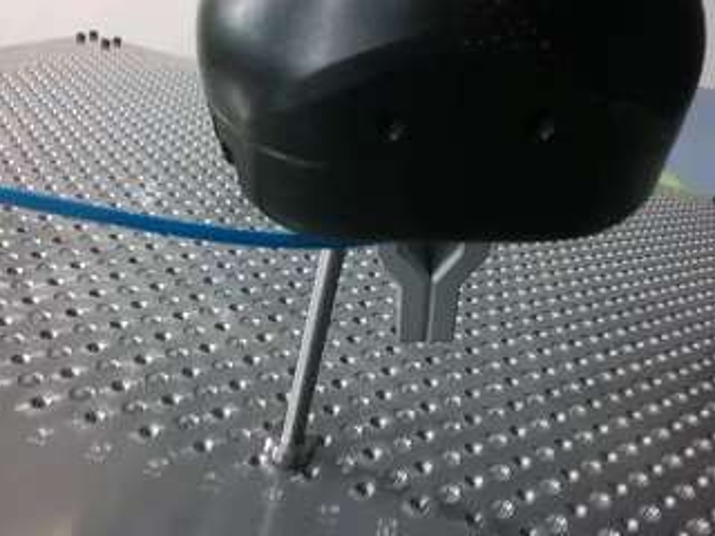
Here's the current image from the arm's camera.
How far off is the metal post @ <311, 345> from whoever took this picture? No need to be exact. The depth is 23 centimetres.
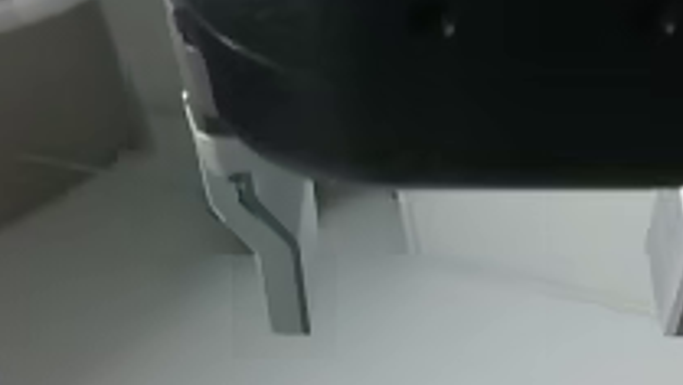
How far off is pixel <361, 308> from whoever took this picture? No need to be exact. The depth is 191 centimetres.
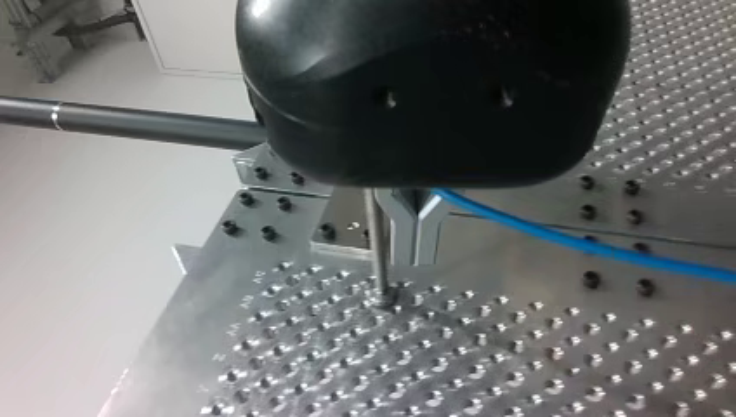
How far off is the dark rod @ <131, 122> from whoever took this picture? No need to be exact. The depth is 53 centimetres.
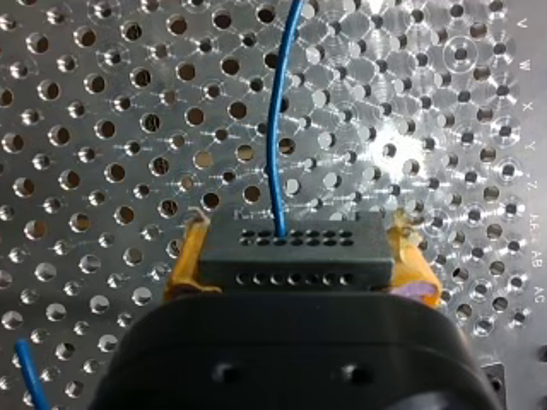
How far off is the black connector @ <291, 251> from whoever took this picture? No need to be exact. The depth is 11 centimetres.
